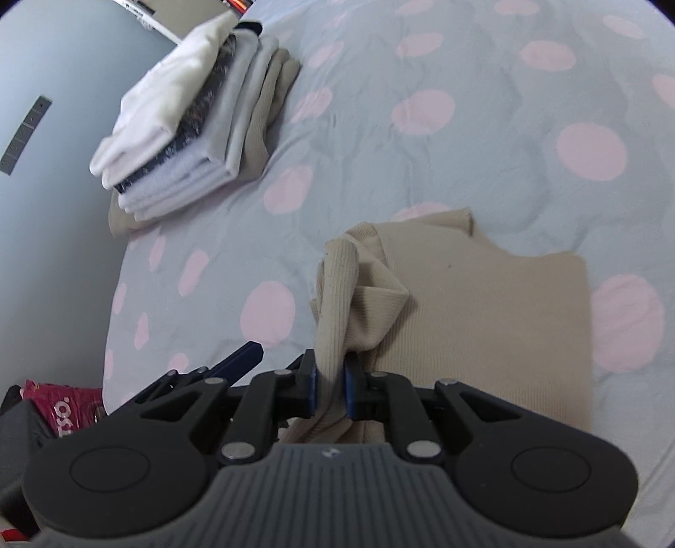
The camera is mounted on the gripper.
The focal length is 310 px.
how about the spot at x=143, y=84, is it farther than 20 centimetres from the camera Yes.
Is the spot at x=150, y=158 farther from the camera than the spot at x=385, y=397, or is it the other way around? The spot at x=150, y=158.
Would the spot at x=92, y=134 be farther from the viewpoint than the spot at x=452, y=194? Yes.
Is it the spot at x=345, y=21 or the spot at x=91, y=261 that's closer to the camera? The spot at x=345, y=21.
Measure how far the spot at x=92, y=134 and the spot at x=385, y=397 are from each other. I need it in cm. About 175.6 centimetres.
